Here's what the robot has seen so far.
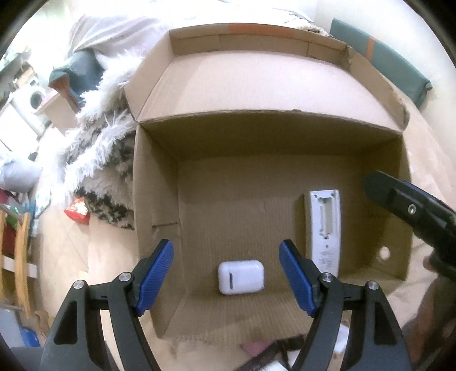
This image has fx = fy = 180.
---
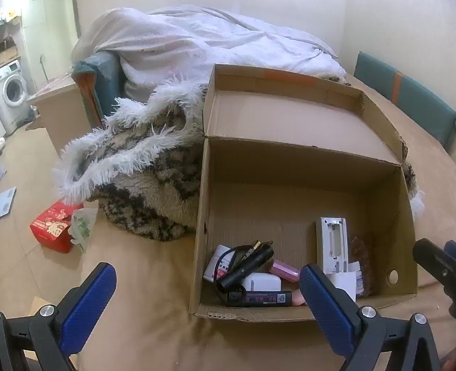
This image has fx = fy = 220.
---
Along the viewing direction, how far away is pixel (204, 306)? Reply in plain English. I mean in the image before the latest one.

It's 162 millimeters away.

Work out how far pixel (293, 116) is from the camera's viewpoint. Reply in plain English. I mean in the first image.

118 millimeters from the camera.

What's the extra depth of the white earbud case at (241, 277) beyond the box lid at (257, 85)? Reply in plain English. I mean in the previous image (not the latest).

The gap is 51 millimeters.

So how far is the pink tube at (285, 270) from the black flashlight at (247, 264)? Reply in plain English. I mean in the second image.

~50 millimeters

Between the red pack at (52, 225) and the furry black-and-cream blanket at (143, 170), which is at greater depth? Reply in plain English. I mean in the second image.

the red pack

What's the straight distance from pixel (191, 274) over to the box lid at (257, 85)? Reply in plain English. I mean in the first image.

Best guess: 218 millimeters.

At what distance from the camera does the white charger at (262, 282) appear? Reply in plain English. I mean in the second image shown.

Roughly 246 millimeters from the viewpoint.

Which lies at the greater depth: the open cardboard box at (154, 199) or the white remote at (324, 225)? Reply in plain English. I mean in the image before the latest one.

That would be the white remote.

